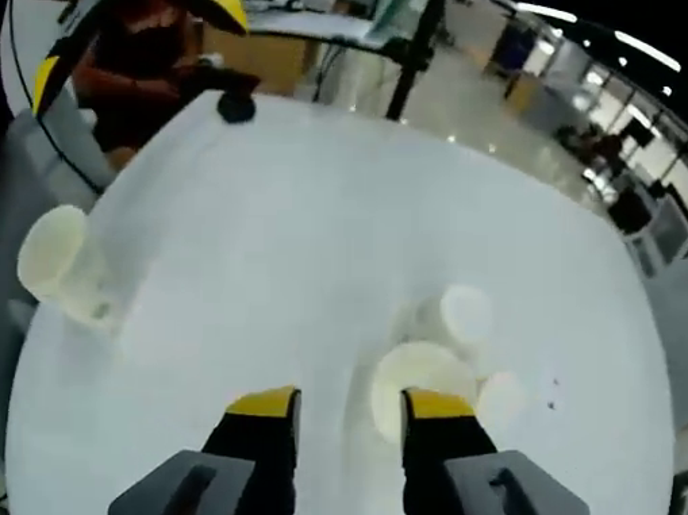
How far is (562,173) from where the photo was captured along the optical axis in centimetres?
291.5

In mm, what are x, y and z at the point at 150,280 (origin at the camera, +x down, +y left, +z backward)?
(21, 185, -230)

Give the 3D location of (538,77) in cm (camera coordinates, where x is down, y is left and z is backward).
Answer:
(-315.4, -334.8, -338.8)

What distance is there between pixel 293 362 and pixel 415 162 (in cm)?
36.3

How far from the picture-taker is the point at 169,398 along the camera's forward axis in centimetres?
17.7

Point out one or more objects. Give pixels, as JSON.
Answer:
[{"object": "lone cup", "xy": [61, 260]}]

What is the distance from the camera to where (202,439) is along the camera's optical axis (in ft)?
0.543

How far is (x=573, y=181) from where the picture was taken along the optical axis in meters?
2.901

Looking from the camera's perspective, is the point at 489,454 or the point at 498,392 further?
the point at 498,392

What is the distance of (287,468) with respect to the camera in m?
0.060

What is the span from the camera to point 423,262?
0.317 m

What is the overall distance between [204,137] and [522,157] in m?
3.406

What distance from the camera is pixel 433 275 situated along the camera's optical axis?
12.20 inches

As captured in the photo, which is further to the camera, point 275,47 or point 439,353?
point 275,47

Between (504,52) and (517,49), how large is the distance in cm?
26.5

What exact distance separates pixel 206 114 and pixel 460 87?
4.730 m

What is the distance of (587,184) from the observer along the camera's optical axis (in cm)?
310.9
